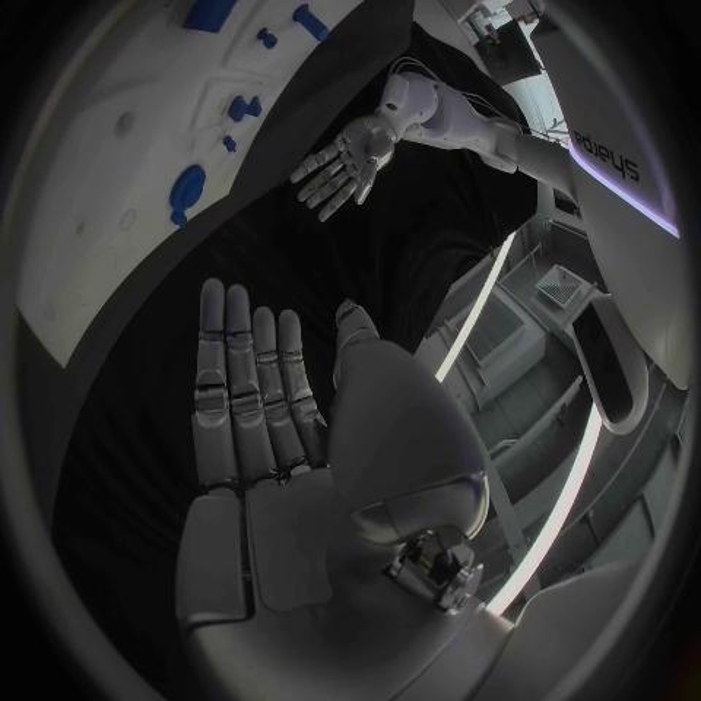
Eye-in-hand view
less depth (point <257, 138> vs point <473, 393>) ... Point <257, 138>.
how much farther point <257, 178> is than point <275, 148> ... 6.2 centimeters.
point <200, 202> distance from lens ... 25.1 centimeters.
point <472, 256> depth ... 122.0 centimeters.
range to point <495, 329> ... 203.9 centimeters.
